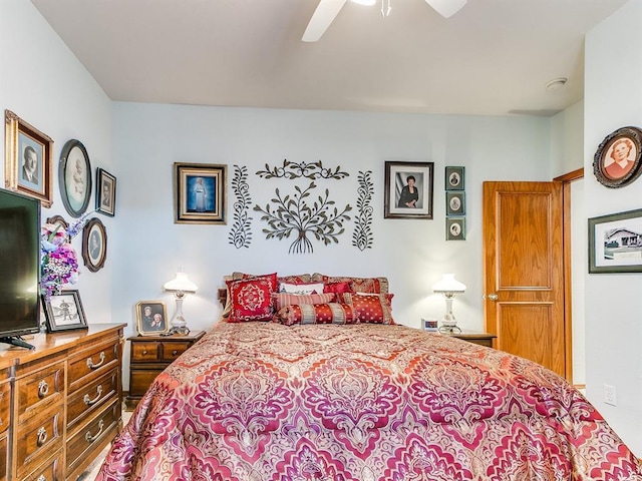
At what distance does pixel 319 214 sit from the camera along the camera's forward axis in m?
4.23

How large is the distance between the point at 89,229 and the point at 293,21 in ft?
7.32

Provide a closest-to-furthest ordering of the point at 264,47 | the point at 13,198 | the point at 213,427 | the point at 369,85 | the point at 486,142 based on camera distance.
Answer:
1. the point at 213,427
2. the point at 13,198
3. the point at 264,47
4. the point at 369,85
5. the point at 486,142

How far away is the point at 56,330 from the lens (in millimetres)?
2320

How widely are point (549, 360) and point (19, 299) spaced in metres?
4.33

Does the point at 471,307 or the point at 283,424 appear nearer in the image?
the point at 283,424

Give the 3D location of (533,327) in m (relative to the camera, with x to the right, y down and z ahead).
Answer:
(2.08, 0.85, 4.22)

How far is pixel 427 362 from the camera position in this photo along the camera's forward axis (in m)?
1.89

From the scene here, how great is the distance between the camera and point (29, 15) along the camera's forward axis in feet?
8.34

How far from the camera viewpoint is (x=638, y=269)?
8.41 ft

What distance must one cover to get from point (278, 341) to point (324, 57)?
213 centimetres

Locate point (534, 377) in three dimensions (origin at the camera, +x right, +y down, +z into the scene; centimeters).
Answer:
(91, 58, 184)

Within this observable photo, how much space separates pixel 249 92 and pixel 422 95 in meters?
1.58

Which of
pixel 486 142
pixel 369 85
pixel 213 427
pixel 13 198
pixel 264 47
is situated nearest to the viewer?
pixel 213 427

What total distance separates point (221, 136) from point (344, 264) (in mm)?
1733

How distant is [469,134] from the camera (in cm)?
444

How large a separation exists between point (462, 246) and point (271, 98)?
2379mm

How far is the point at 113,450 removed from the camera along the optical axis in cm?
161

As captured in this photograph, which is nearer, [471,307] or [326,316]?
[326,316]

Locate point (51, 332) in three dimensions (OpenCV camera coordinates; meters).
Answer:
(-1.43, 0.49, 2.29)

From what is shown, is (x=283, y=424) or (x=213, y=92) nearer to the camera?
(x=283, y=424)

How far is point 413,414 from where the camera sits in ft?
5.55

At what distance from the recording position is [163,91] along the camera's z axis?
3.84 meters
